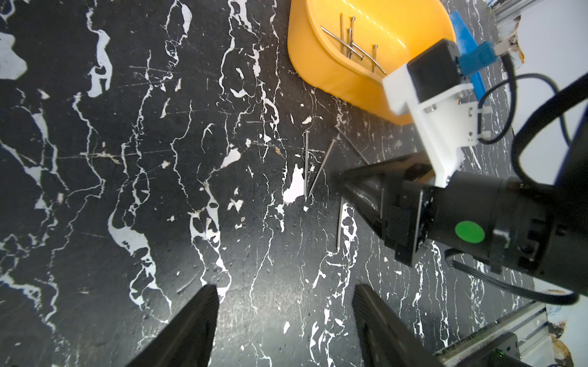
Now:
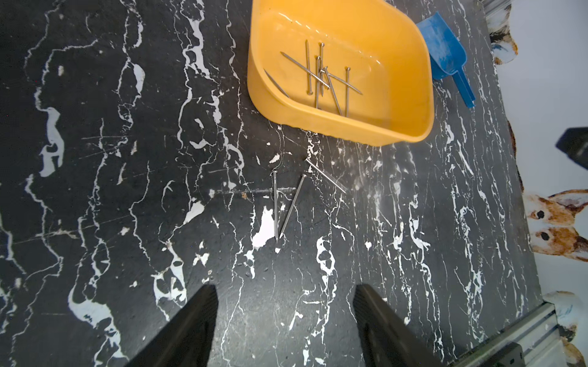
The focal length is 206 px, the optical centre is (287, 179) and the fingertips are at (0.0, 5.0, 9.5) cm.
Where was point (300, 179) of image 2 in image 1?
[329, 144]
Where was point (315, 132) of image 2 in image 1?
[345, 101]
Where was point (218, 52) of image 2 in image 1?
[260, 8]
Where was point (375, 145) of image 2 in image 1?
[398, 123]
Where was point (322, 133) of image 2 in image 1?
[351, 102]
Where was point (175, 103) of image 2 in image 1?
[219, 49]
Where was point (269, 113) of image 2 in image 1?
[306, 72]
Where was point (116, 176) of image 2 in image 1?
[160, 109]
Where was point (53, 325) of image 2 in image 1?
[92, 245]
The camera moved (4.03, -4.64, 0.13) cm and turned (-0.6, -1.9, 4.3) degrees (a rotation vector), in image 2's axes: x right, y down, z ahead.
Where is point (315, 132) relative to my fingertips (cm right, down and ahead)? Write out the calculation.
Match in image 1: (345, 101)
Lens distortion: small
Corrected for the turn = (345, 101) rotated by (0.6, 1.9, -4.3) degrees = (346, 93)
Shift in y = 93 - 132 = -39 px
Pixels from centre = 93 - 179 = -86 px
Depth = (focal length * move down - pixels from centre * move ahead) / shift = (206 * (-4.64) - (-86) * 0.13) / (-39) = (-955.84 - (-11.18)) / (-39) = -944.66 / (-39) = 24.2 cm
Right of the camera ~ 3.4 cm
Down from the camera ~ -5.2 cm
Offset = (right, down, depth) - fingertips = (3.4, -5.2, 24.2) - (0.0, 5.0, 9.5) = (3.4, -10.2, 14.7) cm
Between the fingers? no
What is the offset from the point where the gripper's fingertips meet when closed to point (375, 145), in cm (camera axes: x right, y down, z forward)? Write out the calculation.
Match in image 1: (398, 123)
Lens distortion: small
Corrected for the turn = (398, 123) rotated by (0.6, 1.9, -4.3) degrees = (403, 111)
Shift in y = 111 - 145 = -34 px
Pixels from centre = 111 - 179 = -68 px
Depth = (focal length * move down - pixels from centre * move ahead) / shift = (206 * (-4.64) - (-68) * 0.13) / (-34) = (-955.84 - (-8.84)) / (-34) = -947 / (-34) = 27.9 cm
Right of the camera ~ 12.0 cm
Down from the camera ~ -4.4 cm
Offset = (right, down, depth) - fingertips = (12.0, -4.4, 27.9) - (0.0, 5.0, 9.5) = (12.0, -9.4, 18.4) cm
Between the fingers? no
